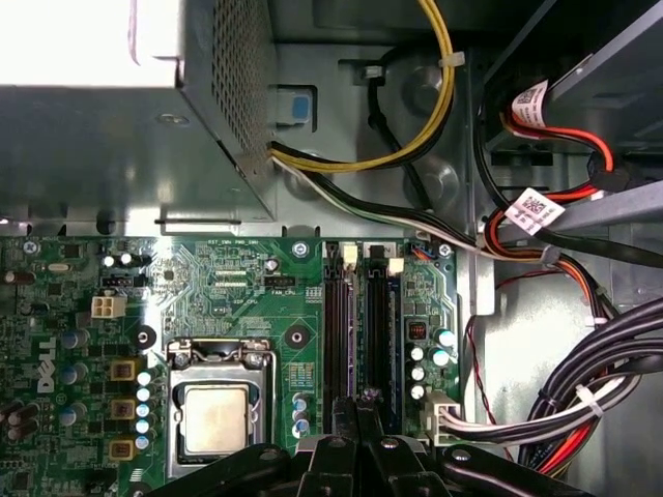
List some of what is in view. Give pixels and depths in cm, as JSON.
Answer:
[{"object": "processor socket", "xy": [217, 413], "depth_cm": 19.3}, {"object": "green motherboard", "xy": [206, 281], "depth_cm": 20.3}]

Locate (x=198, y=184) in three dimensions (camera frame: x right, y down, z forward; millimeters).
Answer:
(-43, -23, 133)

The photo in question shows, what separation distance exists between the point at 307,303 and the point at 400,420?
7.0 centimetres

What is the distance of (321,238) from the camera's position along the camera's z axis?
0.21 m

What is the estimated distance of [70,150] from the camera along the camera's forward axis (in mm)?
97

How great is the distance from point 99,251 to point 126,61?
0.16 metres

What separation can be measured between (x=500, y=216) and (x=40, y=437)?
0.24 m

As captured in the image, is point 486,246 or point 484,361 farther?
point 484,361

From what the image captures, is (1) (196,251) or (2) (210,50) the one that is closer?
(2) (210,50)

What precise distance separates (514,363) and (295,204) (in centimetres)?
14.6

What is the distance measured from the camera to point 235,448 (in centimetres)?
19.3

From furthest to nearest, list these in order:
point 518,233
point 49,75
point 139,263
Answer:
point 139,263 > point 518,233 > point 49,75

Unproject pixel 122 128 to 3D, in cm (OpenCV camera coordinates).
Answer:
(-4.2, -2.5, 8.3)

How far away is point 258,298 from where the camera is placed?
8.01 inches

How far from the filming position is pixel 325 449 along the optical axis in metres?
0.10

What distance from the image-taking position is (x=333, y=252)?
0.668 feet

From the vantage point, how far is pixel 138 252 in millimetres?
203

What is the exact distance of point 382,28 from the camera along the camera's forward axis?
210mm
